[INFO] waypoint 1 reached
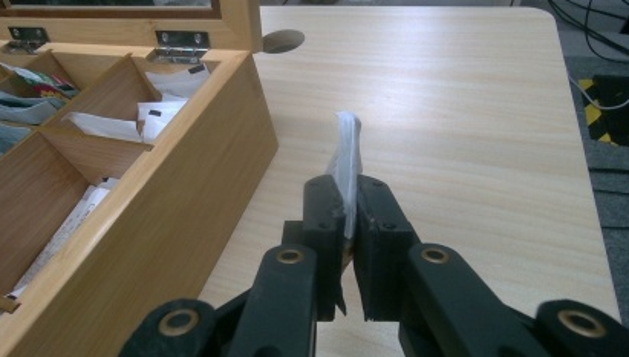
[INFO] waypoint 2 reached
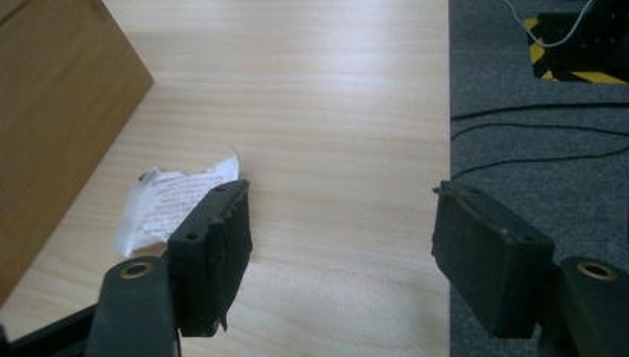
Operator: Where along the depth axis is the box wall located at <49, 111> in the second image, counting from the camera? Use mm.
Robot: 160 mm
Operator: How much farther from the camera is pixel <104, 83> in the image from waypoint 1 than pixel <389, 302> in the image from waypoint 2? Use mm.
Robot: 56 mm
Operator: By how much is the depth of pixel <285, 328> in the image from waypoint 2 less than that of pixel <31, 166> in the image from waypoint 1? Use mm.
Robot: 28 mm
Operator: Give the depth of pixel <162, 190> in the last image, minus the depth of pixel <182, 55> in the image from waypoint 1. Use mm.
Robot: -38 mm
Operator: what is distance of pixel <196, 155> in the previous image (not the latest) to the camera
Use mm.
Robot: 155 mm
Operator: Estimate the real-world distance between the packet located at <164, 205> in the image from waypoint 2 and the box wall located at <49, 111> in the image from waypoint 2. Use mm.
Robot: 76 mm
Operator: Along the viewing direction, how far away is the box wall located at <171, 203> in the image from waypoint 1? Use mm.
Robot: 143 mm
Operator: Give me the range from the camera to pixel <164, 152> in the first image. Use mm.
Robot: 138 mm
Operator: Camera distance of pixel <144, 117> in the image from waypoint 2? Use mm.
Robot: 211 mm
